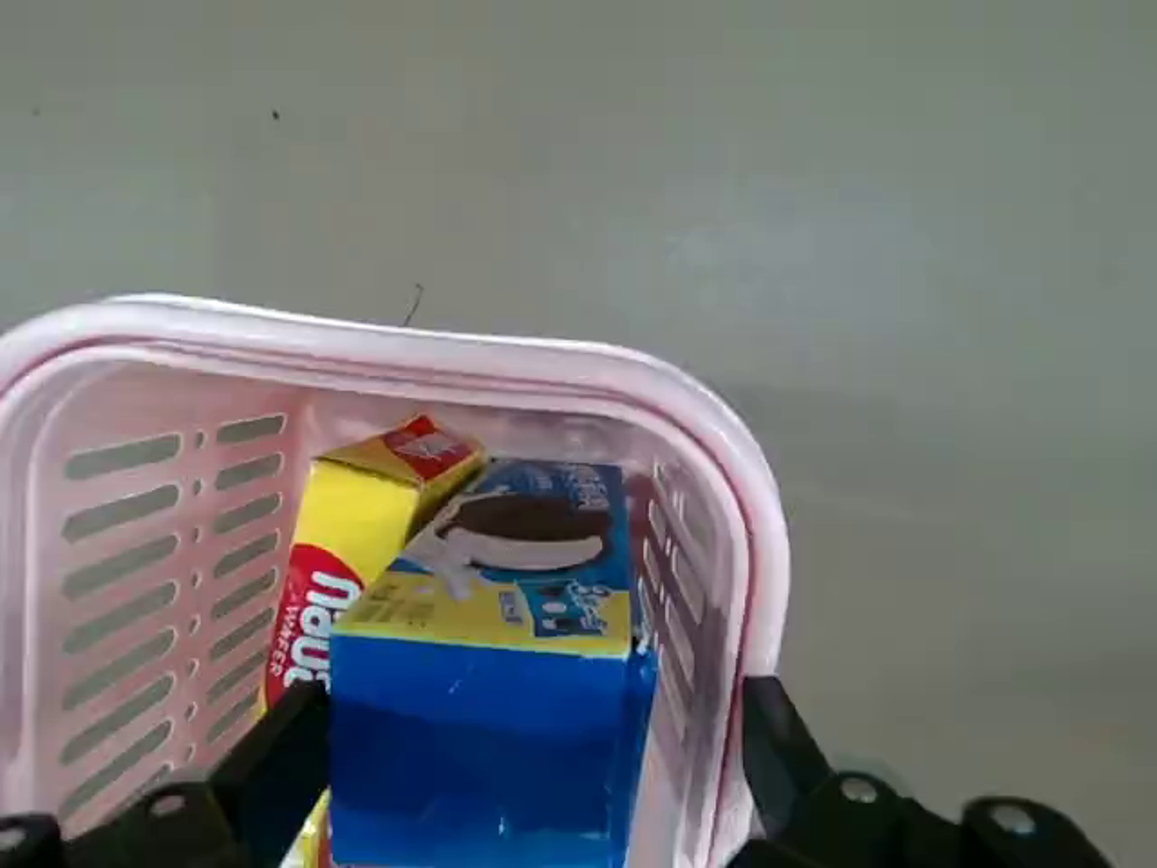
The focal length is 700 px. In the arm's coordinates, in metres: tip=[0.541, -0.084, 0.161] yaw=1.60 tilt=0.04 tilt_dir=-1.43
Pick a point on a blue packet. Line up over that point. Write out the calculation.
Blue packet: pixel (487, 722)
Spot straight below the gripper: (542, 682)
Gap right in the image ~ -0.009 m
Gap up in the image ~ 0.001 m
Image right, in the arm's axes = (cos(yaw), sin(yaw)) = (cos(1.60), sin(1.60)) = (-0.029, 1.000)
Image up, in the arm's axes = (-sin(yaw), cos(yaw)) = (-1.000, -0.029)
Move = gap right * image right + gap up * image up = -0.009 * (-0.029, 1.000) + 0.001 * (-1.000, -0.029) = (-0.001, -0.009) m
New position = tip + move = (0.541, -0.084) + (-0.001, -0.009) = (0.540, -0.093) m
Distance to move = sqrt((-0.001)**2 + (-0.009)**2) = 0.009 m
Lined up already (within 0.02 m)? 0.009 < 0.02, so yes
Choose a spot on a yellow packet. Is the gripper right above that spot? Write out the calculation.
Yellow packet: pixel (344, 561)
Spot straight below the gripper: (542, 682)
Gap right in the image ~ -0.070 m
Gap up in the image ~ 0.008 m
Image right, in the arm's axes = (cos(yaw), sin(yaw)) = (cos(1.60), sin(1.60)) = (-0.029, 1.000)
Image up, in the arm's axes = (-sin(yaw), cos(yaw)) = (-1.000, -0.029)
Move = gap right * image right + gap up * image up = -0.070 * (-0.029, 1.000) + 0.008 * (-1.000, -0.029) = (-0.006, -0.070) m
New position = tip + move = (0.541, -0.084) + (-0.006, -0.070) = (0.535, -0.154) m
Distance to move = sqrt((-0.006)**2 + (-0.070)**2) = 0.070 m
Lined up (within 0.02 m)? 0.070 >= 0.02, so no
